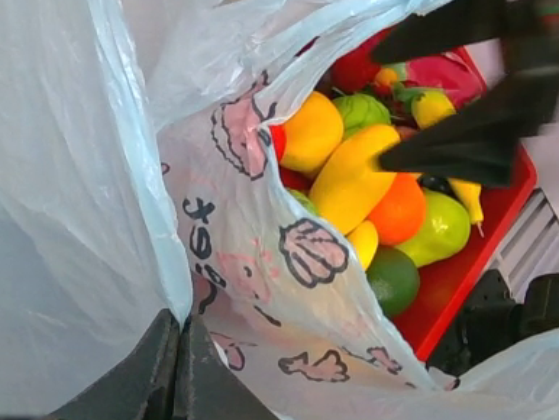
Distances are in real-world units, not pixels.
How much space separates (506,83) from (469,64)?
0.38 m

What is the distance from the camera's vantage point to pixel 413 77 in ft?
1.96

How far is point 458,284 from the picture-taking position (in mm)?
562

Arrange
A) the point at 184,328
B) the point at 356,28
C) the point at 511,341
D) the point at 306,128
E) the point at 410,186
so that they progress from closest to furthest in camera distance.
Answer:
the point at 184,328 < the point at 356,28 < the point at 306,128 < the point at 410,186 < the point at 511,341

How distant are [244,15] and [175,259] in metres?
0.12

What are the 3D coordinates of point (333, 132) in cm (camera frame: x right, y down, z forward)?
(4.5, -6.6, 50.8)

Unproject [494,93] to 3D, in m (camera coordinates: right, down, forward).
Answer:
(0.105, -0.057, 0.301)

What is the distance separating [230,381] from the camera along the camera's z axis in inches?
3.75

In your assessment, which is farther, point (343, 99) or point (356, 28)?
point (343, 99)

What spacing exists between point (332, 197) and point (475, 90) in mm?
227

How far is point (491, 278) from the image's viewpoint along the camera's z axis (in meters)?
0.72

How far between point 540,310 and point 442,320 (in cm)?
10.8

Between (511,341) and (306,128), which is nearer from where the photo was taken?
(306,128)

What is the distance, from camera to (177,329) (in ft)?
0.42

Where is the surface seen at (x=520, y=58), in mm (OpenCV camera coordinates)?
(113, -71, 291)

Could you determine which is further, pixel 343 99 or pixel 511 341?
pixel 511 341

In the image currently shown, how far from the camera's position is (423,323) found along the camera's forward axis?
0.53m

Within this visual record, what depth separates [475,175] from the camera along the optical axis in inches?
13.60

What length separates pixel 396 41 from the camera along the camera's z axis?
38.6 centimetres

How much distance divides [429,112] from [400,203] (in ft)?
0.29

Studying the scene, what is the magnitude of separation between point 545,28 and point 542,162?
60.7 cm

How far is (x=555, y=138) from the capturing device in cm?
81.6

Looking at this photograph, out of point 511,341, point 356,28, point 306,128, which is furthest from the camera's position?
point 511,341
